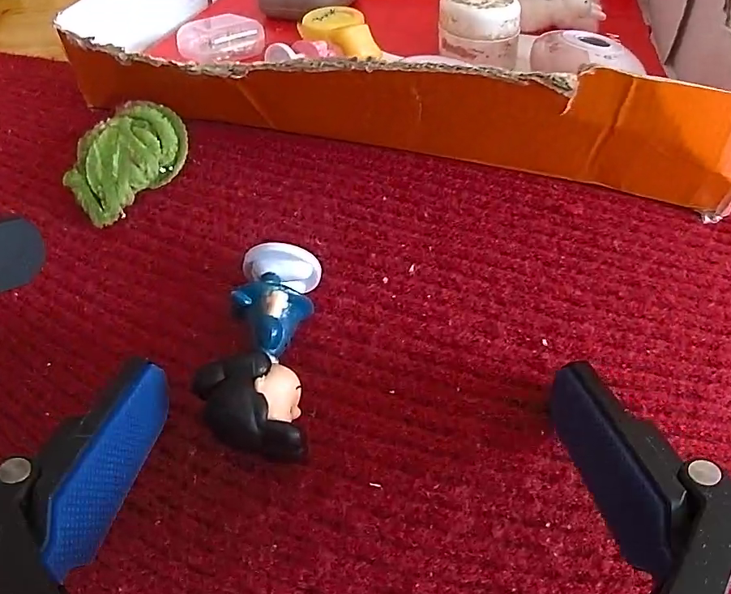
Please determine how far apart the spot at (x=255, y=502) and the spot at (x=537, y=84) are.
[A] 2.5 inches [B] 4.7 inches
B

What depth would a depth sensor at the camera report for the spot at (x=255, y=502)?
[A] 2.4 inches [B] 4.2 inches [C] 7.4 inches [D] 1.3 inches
B

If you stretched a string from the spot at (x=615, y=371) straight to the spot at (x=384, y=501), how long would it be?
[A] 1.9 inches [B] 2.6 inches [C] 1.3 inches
B

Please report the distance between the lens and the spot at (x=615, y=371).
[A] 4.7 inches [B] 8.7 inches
A

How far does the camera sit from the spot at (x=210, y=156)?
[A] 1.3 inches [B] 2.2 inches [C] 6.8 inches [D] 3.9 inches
C

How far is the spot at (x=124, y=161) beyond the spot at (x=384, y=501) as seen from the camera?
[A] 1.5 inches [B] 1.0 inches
A

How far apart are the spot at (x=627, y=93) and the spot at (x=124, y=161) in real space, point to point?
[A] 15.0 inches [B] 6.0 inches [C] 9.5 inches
B

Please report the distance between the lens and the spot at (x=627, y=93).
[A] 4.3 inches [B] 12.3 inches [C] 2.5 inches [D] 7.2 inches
A

